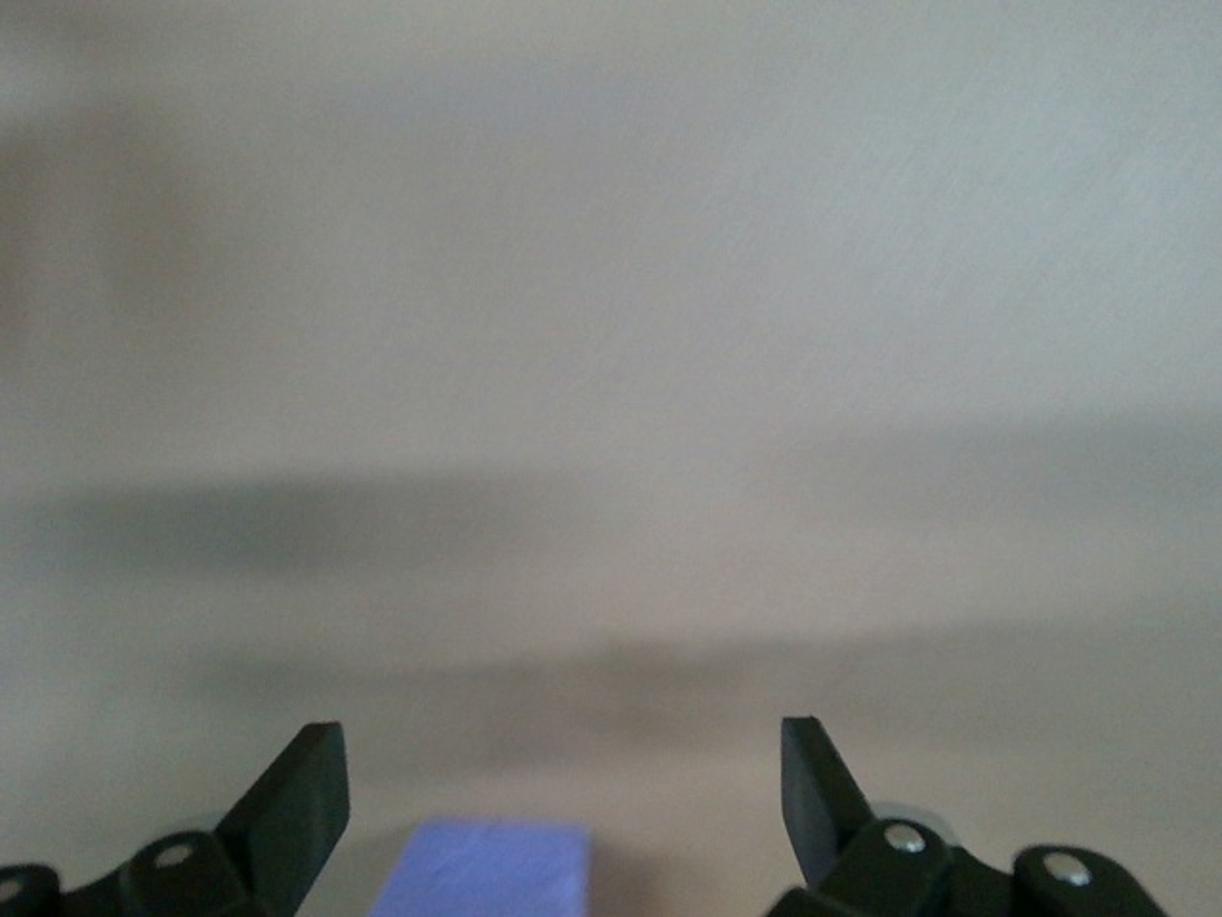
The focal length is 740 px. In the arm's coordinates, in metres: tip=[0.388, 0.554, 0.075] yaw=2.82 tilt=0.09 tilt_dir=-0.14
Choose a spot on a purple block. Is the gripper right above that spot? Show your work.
Purple block: at (487, 868)
Spot straight below the gripper: (601, 613)
Error right in the picture ≈ -0.039 m
Error up in the picture ≈ -0.086 m
Picture right, in the arm's axes = (cos(yaw), sin(yaw)) = (cos(2.82), sin(2.82)) = (-0.949, 0.316)
Picture up, in the arm's axes = (-sin(yaw), cos(yaw)) = (-0.316, -0.949)
Move = error right × picture right + error up × picture up = -0.039 × (-0.949, 0.316) + (-0.086) × (-0.316, -0.949) = (0.064, 0.069) m
Goal = tip + move = (0.388, 0.554) + (0.064, 0.069) = (0.452, 0.623) m
Length of the move = √(0.064² + 0.069²) = 0.094 m
Lined up (within 0.02 m)? 0.094 ≥ 0.02, so no
